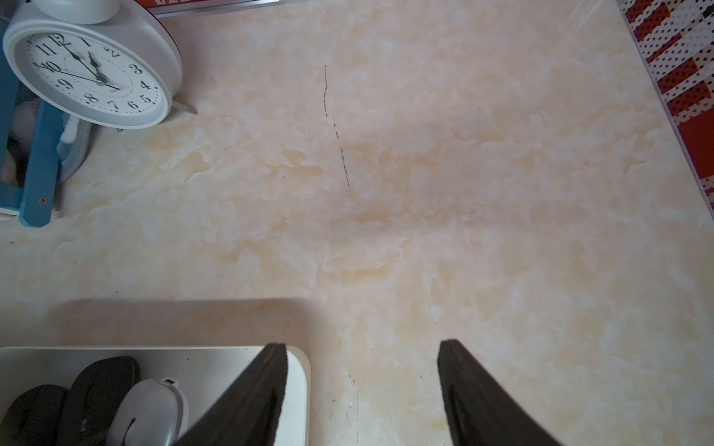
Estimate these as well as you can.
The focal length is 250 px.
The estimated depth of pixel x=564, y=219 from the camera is 249 millimeters.
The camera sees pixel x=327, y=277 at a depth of 244 millimeters.
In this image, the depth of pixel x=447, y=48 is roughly 302 millimeters.
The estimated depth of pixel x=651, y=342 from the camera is 220 millimeters.
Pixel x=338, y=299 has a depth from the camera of 239 millimeters.
